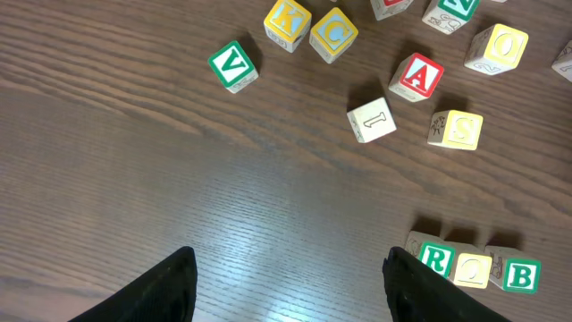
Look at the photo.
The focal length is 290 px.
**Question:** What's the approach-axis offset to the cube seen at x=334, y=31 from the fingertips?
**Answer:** 19.2 cm

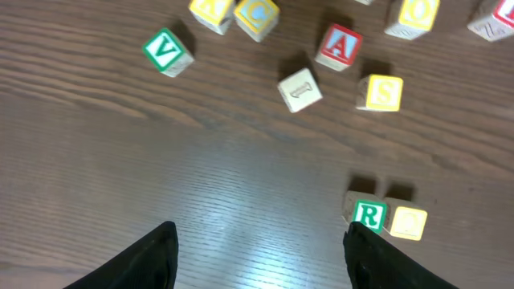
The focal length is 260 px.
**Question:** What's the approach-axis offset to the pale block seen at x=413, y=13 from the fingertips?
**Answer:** 18.4 cm

